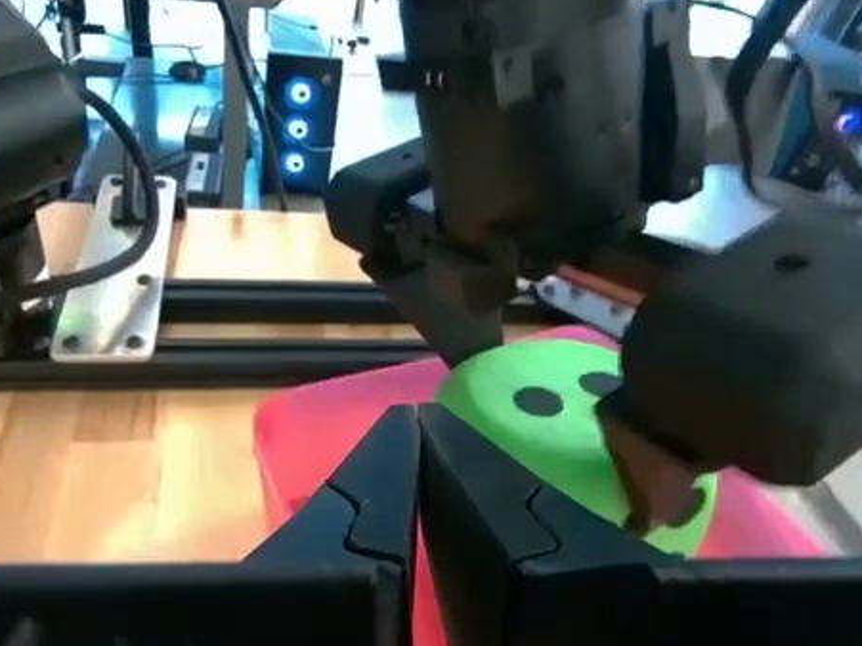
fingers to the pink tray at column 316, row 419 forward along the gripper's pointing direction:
13.5 centimetres
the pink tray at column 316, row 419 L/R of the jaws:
Left
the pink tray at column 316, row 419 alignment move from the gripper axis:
3.2 centimetres left, 7.0 centimetres down
